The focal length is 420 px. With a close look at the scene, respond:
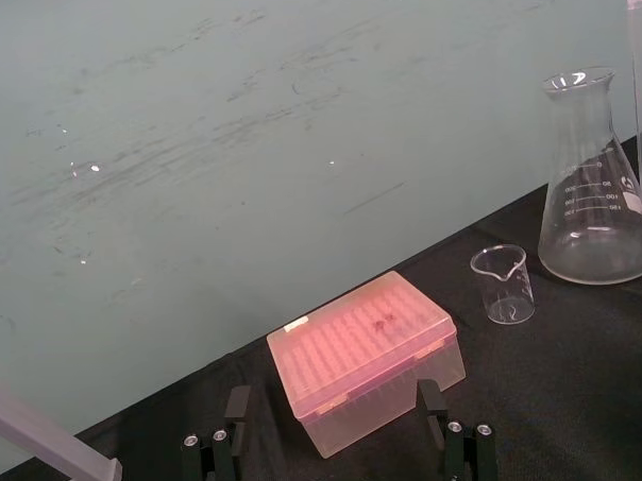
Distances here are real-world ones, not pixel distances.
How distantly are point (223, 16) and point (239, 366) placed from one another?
43.5cm

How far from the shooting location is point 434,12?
622 mm

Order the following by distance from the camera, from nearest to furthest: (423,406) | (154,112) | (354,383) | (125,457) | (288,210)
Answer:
(423,406), (354,383), (125,457), (154,112), (288,210)

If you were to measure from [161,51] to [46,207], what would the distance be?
0.814ft

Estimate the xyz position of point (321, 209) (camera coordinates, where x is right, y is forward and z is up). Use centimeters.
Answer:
(0.1, 65.5, 4.8)

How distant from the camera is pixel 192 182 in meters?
0.58

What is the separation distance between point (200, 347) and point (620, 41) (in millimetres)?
892

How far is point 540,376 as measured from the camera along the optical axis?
265mm

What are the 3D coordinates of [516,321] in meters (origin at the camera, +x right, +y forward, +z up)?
(0.144, 0.311, -0.060)

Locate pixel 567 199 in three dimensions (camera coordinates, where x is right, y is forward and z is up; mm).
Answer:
(182, 310, 31)

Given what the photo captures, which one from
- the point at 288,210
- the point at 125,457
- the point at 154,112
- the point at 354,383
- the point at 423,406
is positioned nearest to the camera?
the point at 423,406

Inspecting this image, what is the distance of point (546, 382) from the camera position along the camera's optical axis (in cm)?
25.9

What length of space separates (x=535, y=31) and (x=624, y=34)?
19.6 centimetres

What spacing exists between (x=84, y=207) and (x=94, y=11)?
0.788 ft

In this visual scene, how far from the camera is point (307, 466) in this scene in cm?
27.2

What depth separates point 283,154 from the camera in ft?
2.01

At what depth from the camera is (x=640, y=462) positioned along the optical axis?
19.9 centimetres

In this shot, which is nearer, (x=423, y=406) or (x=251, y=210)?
(x=423, y=406)

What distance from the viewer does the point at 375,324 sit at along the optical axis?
0.29m

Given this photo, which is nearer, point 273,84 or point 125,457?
point 125,457

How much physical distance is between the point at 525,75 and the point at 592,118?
1.594ft

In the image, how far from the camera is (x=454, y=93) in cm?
67.0

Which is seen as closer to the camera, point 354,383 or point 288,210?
point 354,383
